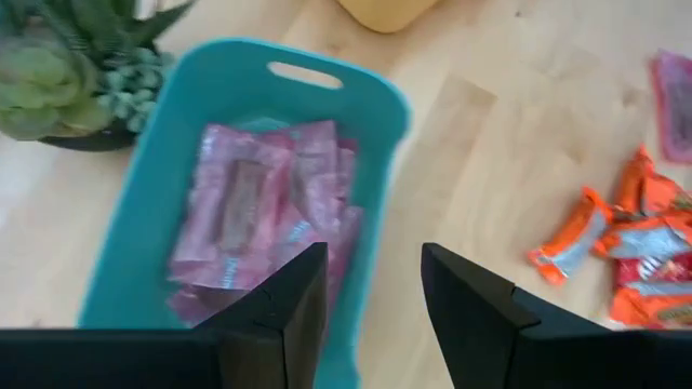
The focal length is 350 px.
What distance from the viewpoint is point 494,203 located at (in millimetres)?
293

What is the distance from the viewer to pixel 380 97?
8.90 inches

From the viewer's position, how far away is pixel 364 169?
0.275 metres

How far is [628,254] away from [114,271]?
0.358 m

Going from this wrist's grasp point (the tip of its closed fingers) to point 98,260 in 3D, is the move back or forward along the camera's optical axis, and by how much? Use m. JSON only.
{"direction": "forward", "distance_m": 0.067}

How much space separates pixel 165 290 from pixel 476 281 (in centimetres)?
22.7

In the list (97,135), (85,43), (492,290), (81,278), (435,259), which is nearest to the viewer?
(492,290)

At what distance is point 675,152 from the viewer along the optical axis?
0.320 metres

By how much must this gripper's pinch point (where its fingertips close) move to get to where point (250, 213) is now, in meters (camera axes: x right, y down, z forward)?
(-0.079, -0.008, 0.136)

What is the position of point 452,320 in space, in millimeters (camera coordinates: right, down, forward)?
(26, 30, 86)

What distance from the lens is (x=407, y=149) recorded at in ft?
0.970

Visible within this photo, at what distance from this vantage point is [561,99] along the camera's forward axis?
1.059 feet

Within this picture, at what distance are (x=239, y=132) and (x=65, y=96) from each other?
103 mm

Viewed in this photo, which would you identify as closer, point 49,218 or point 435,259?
point 435,259

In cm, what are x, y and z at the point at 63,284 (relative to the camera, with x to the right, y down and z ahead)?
(-20.4, 6.2, 24.7)

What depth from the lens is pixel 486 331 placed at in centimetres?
7.1

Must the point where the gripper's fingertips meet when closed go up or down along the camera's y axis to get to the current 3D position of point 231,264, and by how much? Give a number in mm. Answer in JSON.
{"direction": "down", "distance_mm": 25}

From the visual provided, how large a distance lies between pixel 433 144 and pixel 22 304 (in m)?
0.328

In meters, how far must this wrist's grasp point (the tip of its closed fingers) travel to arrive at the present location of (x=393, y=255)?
0.170

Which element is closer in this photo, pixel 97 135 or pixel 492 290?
pixel 492 290

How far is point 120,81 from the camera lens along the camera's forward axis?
0.696 feet

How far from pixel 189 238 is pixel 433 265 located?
18.6 cm

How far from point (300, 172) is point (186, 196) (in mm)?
81

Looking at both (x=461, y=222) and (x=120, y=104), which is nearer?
(x=120, y=104)

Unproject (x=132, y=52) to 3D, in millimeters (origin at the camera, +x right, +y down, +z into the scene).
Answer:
(-132, -89, 211)

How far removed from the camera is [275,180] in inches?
9.94

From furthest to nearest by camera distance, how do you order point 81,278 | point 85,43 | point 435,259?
point 81,278
point 85,43
point 435,259
